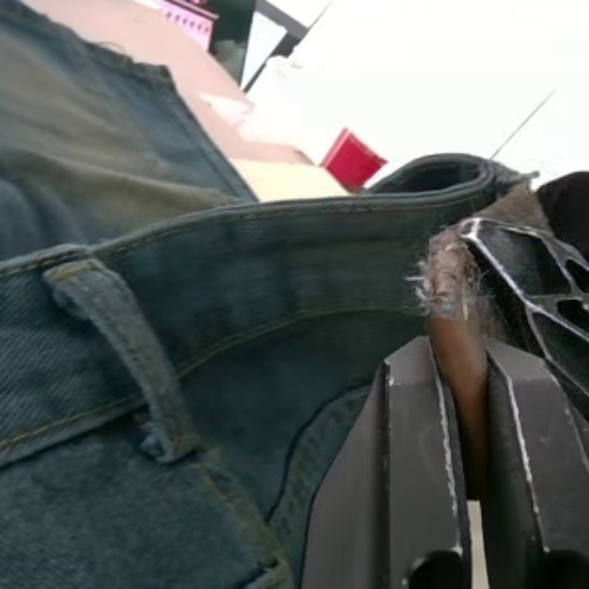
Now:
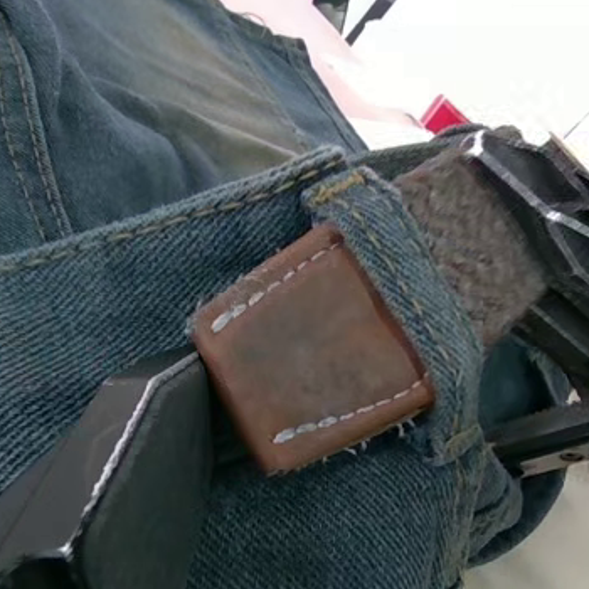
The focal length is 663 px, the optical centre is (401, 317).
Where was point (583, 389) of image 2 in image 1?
hidden
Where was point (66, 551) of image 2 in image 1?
on the gripper
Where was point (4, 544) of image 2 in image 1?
on the gripper
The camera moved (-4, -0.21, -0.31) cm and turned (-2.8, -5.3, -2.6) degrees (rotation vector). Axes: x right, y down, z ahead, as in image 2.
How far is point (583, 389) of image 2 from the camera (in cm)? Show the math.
In image 1: hidden, so can't triangulate
Estimated depth ≈ 15.6 cm
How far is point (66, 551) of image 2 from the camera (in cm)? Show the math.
In image 1: it moves with the camera, so can't triangulate
Estimated depth ≈ 5.6 cm
